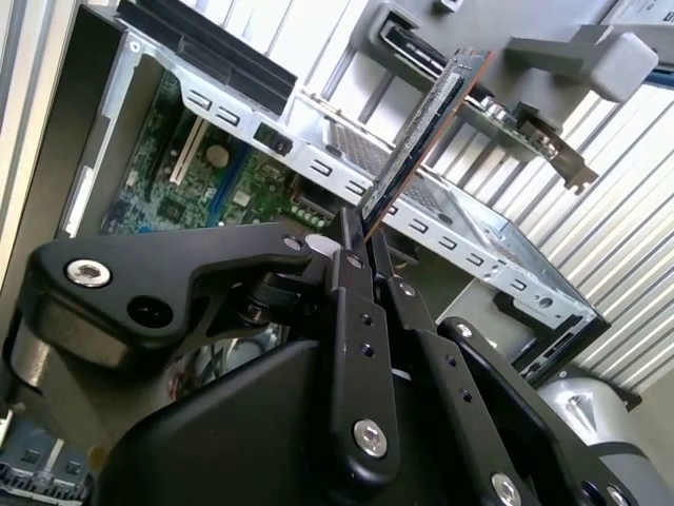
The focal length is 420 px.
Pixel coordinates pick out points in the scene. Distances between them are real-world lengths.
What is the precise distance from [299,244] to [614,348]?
0.564 meters

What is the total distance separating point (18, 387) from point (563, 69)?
0.329m

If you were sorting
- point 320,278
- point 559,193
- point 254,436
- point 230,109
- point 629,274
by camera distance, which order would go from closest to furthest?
1. point 254,436
2. point 320,278
3. point 230,109
4. point 559,193
5. point 629,274

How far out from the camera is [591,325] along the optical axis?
0.290 meters

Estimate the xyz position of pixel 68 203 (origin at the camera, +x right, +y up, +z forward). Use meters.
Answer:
(-0.151, 0.027, 0.233)

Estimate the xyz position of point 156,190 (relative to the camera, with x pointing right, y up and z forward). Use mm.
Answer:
(-168, 58, 388)

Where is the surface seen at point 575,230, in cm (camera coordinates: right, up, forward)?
(25.5, 2.3, 43.9)

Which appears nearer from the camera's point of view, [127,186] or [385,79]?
[385,79]

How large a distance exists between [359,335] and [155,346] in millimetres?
40

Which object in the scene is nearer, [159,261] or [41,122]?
[159,261]

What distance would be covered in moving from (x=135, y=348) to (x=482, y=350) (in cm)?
8.5

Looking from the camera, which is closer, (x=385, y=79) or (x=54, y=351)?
(x=54, y=351)

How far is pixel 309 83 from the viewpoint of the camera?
35.5cm

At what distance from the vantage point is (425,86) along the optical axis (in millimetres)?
362

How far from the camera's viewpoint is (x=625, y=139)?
0.394 meters

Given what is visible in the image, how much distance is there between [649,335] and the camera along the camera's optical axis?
0.516m

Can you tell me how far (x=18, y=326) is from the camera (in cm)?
6.8

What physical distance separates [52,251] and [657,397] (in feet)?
2.360

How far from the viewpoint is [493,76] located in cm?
35.6

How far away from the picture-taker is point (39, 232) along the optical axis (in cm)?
23.8

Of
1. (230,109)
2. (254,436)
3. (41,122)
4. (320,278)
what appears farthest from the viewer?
(41,122)

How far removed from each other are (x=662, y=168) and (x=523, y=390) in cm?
43.3

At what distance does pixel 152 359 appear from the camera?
2.53 inches
